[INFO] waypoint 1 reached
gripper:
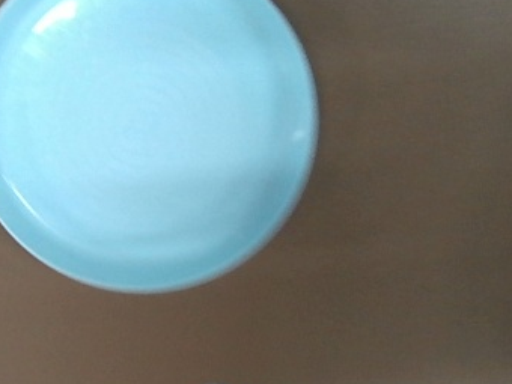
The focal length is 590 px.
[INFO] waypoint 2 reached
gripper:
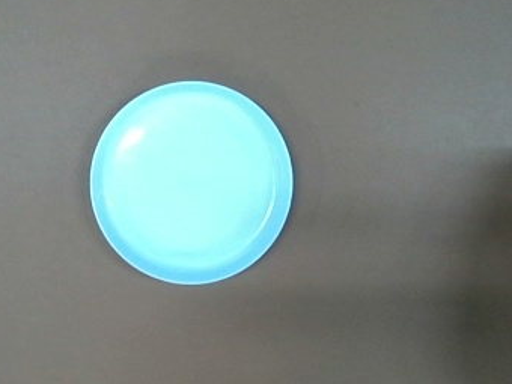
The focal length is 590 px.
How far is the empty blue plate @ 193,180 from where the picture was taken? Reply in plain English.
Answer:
By my estimate, the empty blue plate @ 193,180 is 54.4 cm from the camera.
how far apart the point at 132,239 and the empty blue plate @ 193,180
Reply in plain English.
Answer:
The real-world distance between the point at 132,239 and the empty blue plate @ 193,180 is approximately 8.0 cm.
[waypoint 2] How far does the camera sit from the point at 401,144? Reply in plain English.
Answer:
The distance between the lens and the point at 401,144 is 57.5 cm.
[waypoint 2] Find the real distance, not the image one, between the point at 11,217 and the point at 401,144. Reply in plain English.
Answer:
The Euclidean distance from the point at 11,217 to the point at 401,144 measures 37.6 cm.
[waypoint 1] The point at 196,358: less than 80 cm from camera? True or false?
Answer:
true
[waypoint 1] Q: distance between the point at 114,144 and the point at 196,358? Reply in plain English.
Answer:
The distance of the point at 114,144 from the point at 196,358 is about 15.4 cm.
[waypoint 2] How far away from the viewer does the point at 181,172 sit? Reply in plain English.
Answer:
The picture puts the point at 181,172 at a depth of 54.2 cm.
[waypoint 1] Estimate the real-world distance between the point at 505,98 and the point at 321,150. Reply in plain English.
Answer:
The vector from the point at 505,98 to the point at 321,150 has a length of 11.1 cm.
